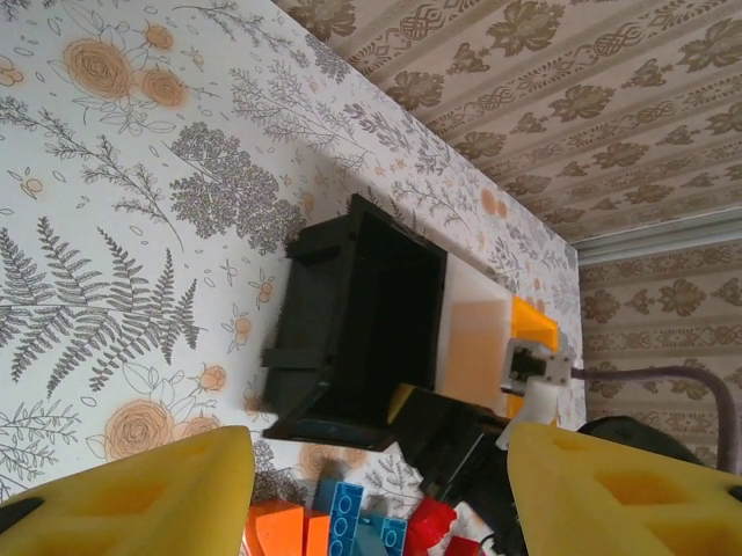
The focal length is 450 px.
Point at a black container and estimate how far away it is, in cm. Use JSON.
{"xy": [364, 294], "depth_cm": 40.1}
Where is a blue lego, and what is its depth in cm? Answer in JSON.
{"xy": [339, 498], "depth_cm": 35.7}
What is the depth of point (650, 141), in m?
0.587
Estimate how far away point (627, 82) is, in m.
0.492
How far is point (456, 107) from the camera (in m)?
0.549
